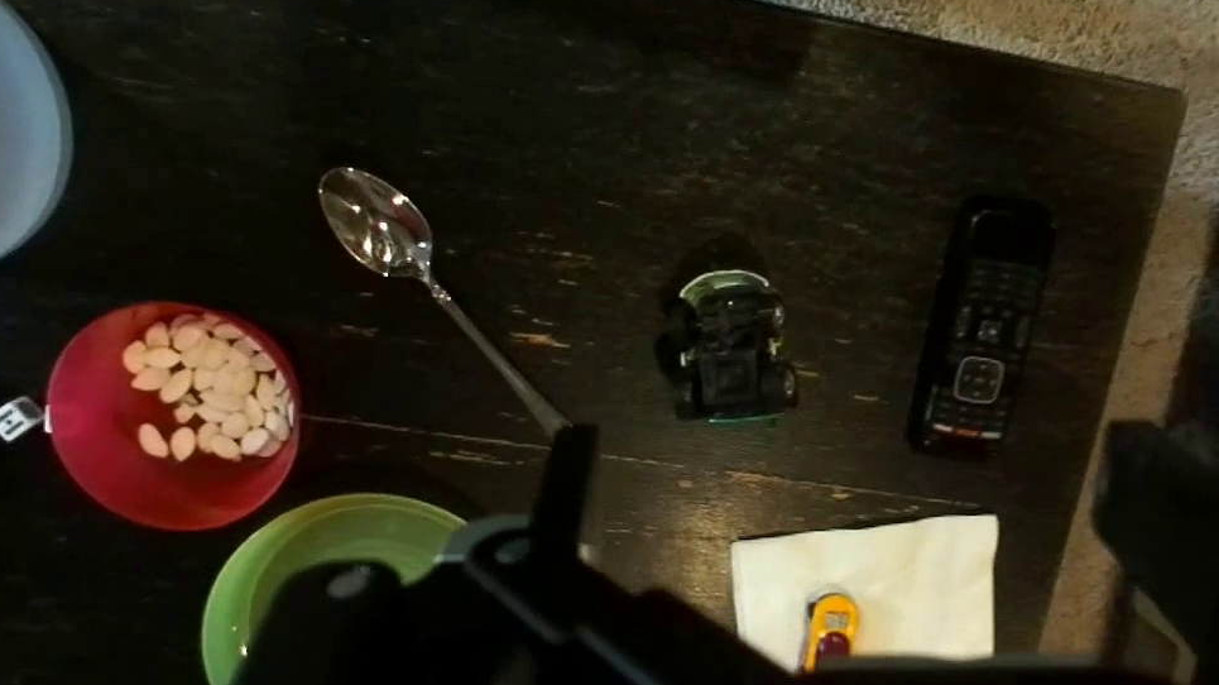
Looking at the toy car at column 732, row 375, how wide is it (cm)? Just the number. 6.6
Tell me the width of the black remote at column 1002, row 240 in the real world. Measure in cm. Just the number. 5.6
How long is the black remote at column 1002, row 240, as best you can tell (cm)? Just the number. 14.8
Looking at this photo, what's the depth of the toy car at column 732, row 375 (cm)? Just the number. 48.7
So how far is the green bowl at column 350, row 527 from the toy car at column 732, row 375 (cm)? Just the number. 23.8
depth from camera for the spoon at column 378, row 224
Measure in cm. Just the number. 48.3
